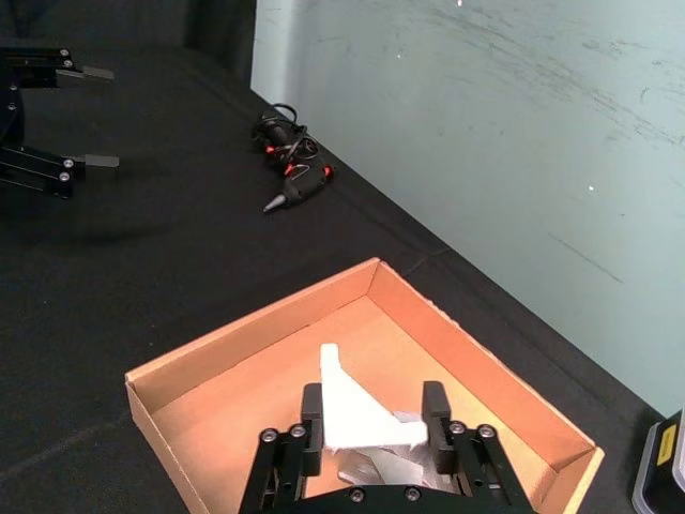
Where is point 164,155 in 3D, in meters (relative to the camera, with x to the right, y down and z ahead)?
(-0.191, -0.110, 0.452)

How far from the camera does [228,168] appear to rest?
1.519 ft

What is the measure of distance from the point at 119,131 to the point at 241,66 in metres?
0.522

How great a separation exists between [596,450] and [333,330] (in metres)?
0.188

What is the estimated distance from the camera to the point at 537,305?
0.698 m

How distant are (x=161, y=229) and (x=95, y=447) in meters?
0.190

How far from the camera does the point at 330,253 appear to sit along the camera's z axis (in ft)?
1.308

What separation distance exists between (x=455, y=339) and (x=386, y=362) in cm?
5.4

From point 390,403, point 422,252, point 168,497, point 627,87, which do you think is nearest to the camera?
point 168,497

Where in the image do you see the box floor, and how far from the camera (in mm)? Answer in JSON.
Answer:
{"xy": [268, 396], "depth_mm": 269}

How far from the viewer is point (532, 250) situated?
67.6cm

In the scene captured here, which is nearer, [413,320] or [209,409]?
[209,409]

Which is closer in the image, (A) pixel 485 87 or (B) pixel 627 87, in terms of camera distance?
(B) pixel 627 87

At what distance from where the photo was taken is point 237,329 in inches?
10.18

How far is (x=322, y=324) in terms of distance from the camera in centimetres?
32.7

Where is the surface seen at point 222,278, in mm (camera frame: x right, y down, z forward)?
(-96, 17, 339)

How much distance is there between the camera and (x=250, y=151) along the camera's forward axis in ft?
1.654

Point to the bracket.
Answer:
(360, 417)

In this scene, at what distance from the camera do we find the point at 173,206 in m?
0.392
